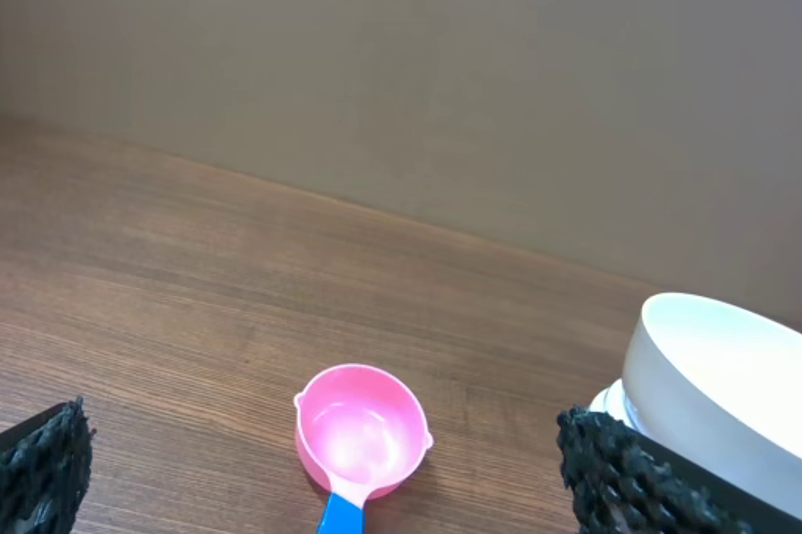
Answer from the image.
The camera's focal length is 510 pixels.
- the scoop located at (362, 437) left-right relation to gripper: right
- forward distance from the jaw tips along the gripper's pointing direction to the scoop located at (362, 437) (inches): 6.2
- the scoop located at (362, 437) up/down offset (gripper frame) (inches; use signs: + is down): 6.5
